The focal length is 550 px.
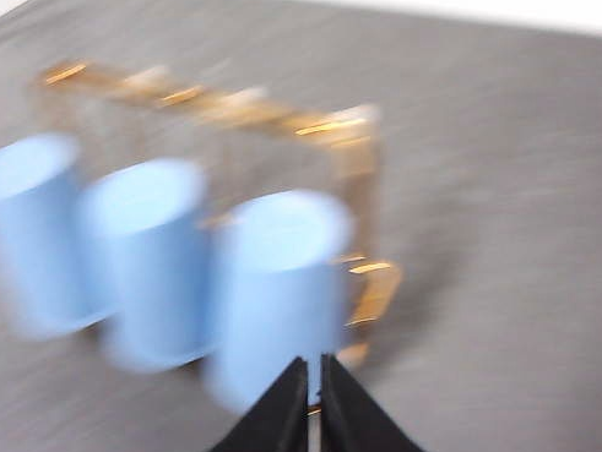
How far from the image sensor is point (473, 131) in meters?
0.537

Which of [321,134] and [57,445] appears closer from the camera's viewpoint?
[321,134]

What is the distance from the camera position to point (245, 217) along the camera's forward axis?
0.909 feet

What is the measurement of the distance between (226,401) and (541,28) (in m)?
0.551

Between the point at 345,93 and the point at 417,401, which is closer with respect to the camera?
the point at 417,401

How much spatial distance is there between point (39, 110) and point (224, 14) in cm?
28.2

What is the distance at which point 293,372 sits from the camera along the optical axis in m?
0.111

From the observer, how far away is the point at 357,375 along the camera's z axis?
1.216ft

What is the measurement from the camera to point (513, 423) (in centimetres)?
33.4

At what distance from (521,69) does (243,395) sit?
0.474 m

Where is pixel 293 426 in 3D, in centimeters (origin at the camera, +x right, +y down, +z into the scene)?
(-0.1, 3.4, 9.1)

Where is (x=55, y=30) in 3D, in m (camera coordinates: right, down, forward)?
(-0.351, -0.281, 0.811)

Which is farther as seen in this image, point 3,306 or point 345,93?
point 345,93

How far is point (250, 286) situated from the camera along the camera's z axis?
0.262 metres

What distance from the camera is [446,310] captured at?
39.8 cm

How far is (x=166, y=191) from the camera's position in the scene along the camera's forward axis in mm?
305

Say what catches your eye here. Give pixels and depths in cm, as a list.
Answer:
- end cup [278,294]: 26.3 cm

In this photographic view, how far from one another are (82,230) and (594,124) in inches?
17.99
